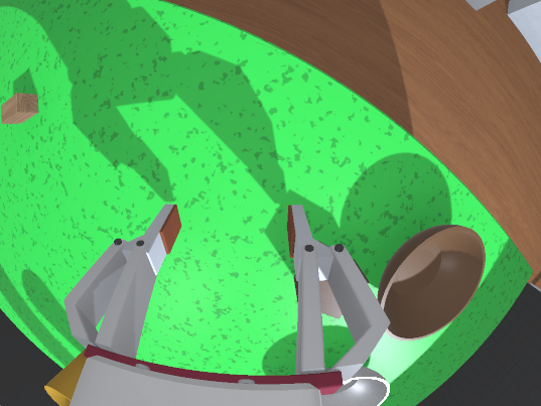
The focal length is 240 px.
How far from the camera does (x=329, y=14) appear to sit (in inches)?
29.09

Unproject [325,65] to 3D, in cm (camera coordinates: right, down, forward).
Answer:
(21.0, -50.8, 79.7)

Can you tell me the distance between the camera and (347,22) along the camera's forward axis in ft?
2.449

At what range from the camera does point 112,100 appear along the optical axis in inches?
5.90

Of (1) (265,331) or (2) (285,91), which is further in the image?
(1) (265,331)

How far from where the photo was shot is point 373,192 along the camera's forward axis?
16.8 centimetres

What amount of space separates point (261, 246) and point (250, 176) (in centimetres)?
5.2

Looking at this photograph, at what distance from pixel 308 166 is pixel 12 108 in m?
0.269

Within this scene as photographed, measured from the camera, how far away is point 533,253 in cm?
103.6

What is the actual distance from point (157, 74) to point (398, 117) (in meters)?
0.947

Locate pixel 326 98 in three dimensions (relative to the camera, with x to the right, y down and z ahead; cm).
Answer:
(3.9, -7.0, 15.2)

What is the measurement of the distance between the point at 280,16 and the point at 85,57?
2.851 feet

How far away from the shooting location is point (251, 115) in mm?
155

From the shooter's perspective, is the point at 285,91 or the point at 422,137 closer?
the point at 285,91

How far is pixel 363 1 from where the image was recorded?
2.347ft

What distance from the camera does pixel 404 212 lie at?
0.172m
